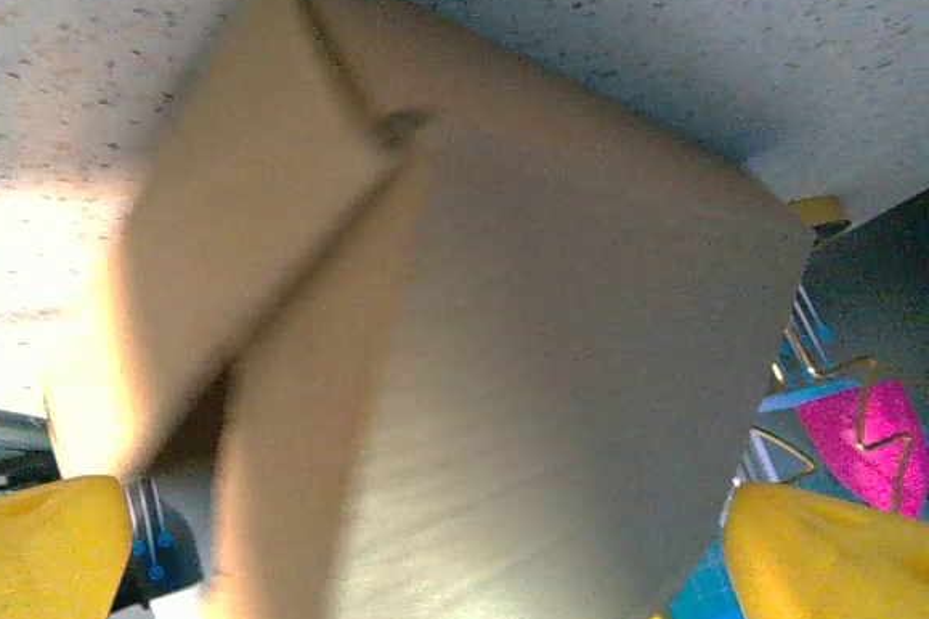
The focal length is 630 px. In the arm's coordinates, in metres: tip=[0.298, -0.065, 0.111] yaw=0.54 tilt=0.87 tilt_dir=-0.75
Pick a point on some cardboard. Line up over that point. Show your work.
Cardboard: at (482, 307)
Where the gripper would land: (324, 187)
Error right in the picture ≈ 0.022 m
Error up in the picture ≈ -0.019 m
Picture right, in the arm's axes = (cos(yaw), sin(yaw)) = (cos(0.54), sin(0.54)) = (0.858, 0.514)
Picture up, in the arm's axes = (-sin(yaw), cos(yaw)) = (-0.514, 0.858)
Move = error right × picture right + error up × picture up = 0.022 × (0.858, 0.514) + (-0.019) × (-0.514, 0.858) = (0.029, -0.005) m
New position = tip + move = (0.298, -0.065) + (0.029, -0.005) = (0.327, -0.070) m
Distance to move = √(0.029² + (-0.005)²) = 0.029 m
Lined up already (within 0.02 m)? 0.029 ≥ 0.02, so no
